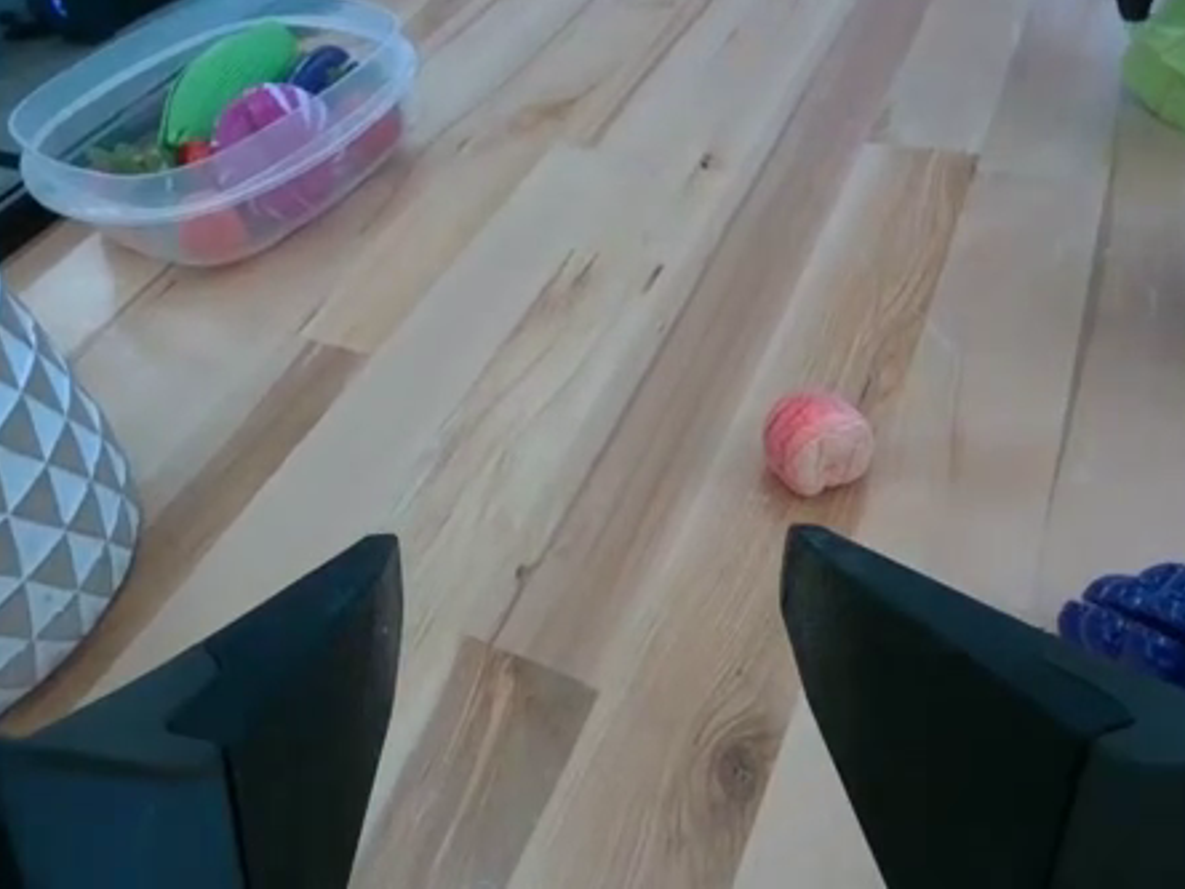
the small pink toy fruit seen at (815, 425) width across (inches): 1.1
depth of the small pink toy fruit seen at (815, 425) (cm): 23.0
